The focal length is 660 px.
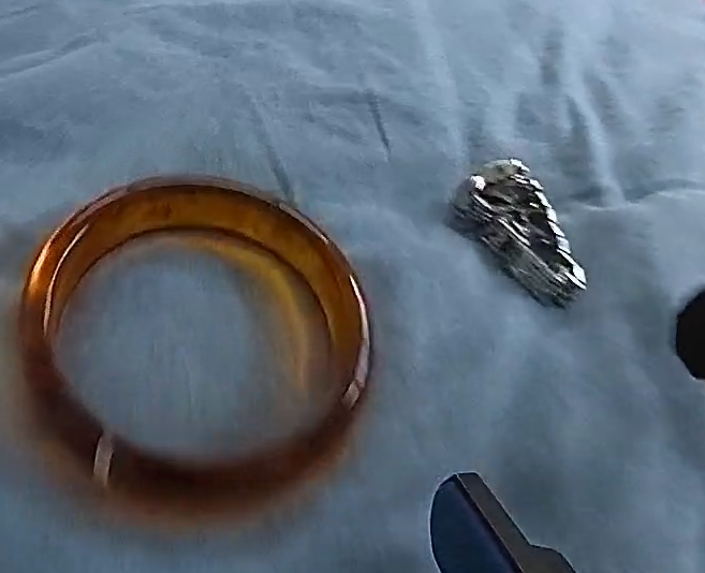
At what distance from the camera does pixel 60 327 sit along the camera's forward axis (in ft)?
0.428

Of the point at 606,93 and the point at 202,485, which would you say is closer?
the point at 202,485

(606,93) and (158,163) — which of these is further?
(606,93)

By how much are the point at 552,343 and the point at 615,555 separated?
0.055m

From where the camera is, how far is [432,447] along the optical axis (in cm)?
13.9

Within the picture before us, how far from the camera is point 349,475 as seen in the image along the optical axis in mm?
131

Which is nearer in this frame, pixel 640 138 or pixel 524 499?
pixel 524 499

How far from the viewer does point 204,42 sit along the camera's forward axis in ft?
0.642

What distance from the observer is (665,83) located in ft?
0.894

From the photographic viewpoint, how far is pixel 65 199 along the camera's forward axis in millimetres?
147

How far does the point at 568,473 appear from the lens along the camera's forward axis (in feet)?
0.469

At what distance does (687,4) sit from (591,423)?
357 mm

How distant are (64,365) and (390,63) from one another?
0.145m

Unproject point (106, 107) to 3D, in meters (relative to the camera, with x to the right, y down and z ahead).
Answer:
(-0.066, -0.050, 0.168)

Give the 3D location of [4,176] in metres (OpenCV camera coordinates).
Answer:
(-0.085, -0.028, 0.146)

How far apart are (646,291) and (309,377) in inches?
4.18

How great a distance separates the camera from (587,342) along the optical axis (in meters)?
0.166

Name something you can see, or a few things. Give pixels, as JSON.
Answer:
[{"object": "amber bangle", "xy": [195, 339]}]
